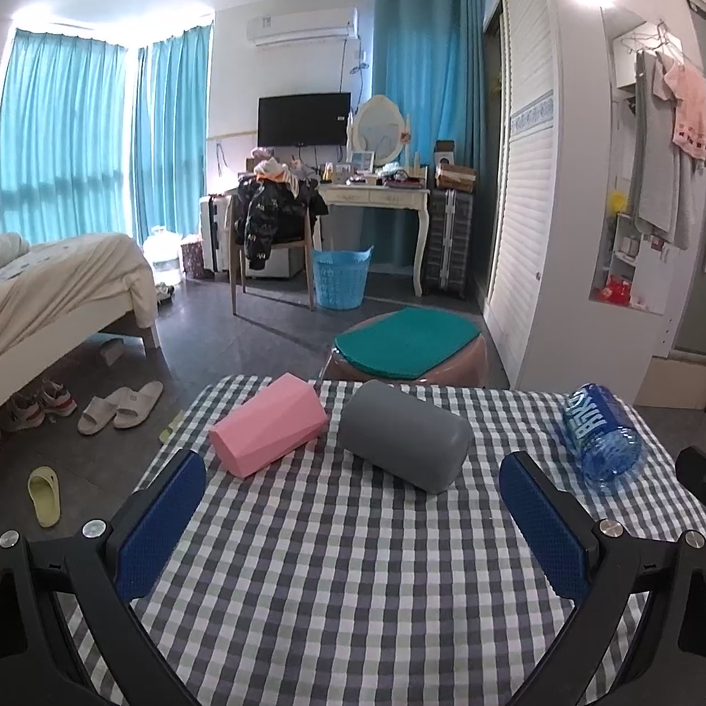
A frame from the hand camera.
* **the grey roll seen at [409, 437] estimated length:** 11.2 centimeters
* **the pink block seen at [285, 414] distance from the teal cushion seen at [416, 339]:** 40.4 centimeters
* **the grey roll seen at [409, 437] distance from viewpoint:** 27.7 centimeters
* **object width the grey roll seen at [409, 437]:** 6.9 centimeters
